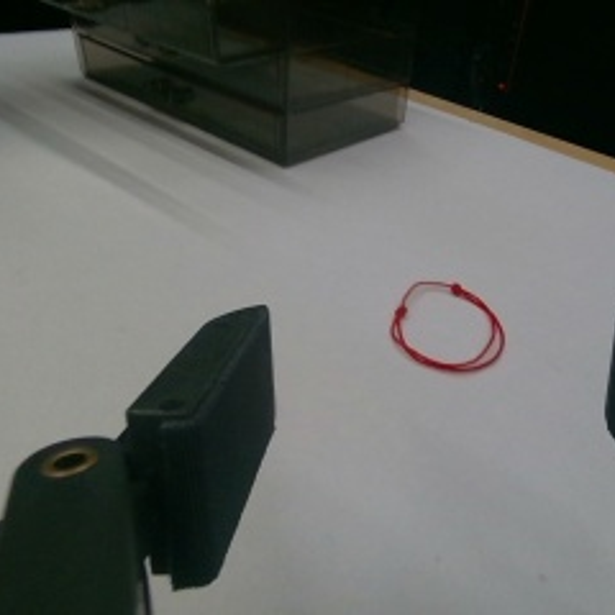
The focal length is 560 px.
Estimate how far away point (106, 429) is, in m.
0.178
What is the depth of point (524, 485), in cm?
18.2
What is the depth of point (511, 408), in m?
0.210
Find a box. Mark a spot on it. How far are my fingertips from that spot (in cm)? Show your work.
Where the fingertips would meet: pixel (438, 339), depth: about 11.2 cm
Box: pixel (249, 62), depth: about 33.8 cm
Ahead = object depth - fingertip depth = 33.8 - 11.2 = 22.6 cm
Right of the fingertips: about -9.6 cm
Down from the fingertips: about -15.5 cm
Total distance = sqrt(ahead^2 + right^2 + down^2) = sqrt(22.6^2 + (-9.6)^2 + (-15.5)^2) = 29.0 cm
